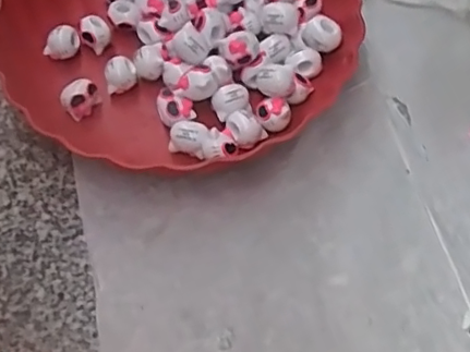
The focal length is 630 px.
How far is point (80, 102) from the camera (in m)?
0.421
